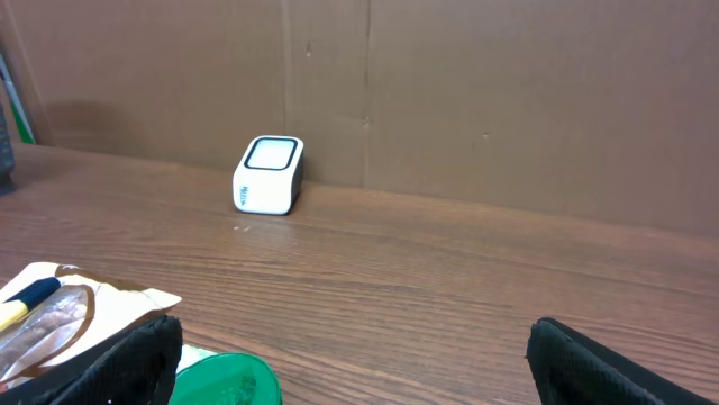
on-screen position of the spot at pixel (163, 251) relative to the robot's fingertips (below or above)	above
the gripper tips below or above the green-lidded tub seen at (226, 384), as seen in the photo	above
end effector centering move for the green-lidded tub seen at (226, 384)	left: 7.1 cm, down: 10.0 cm
